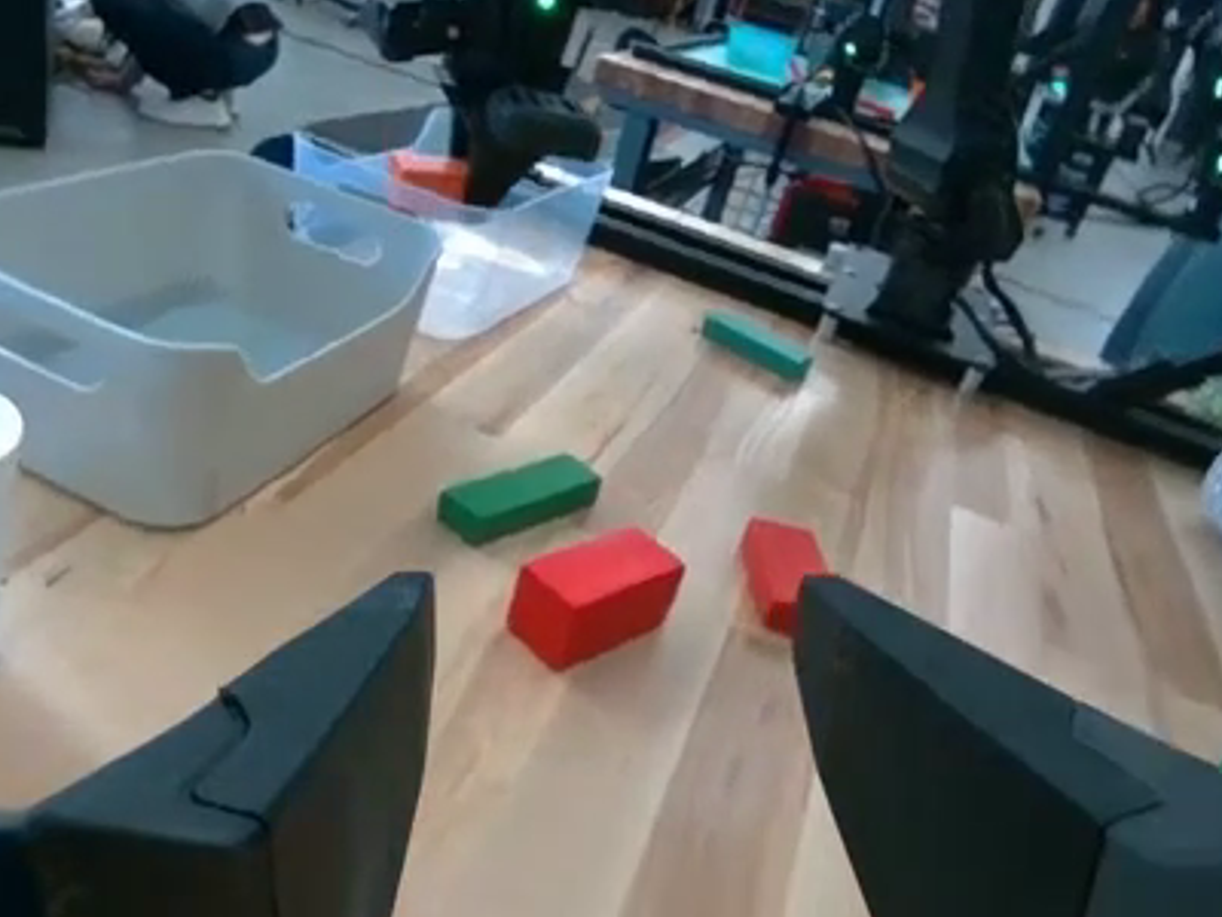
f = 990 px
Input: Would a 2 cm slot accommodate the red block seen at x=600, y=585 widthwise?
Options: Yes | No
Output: No
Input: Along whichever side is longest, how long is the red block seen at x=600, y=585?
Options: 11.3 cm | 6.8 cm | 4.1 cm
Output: 6.8 cm
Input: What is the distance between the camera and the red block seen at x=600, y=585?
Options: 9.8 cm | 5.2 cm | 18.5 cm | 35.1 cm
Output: 35.1 cm
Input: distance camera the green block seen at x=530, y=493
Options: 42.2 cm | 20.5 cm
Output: 42.2 cm
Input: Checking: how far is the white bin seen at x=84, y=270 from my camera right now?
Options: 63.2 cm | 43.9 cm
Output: 43.9 cm
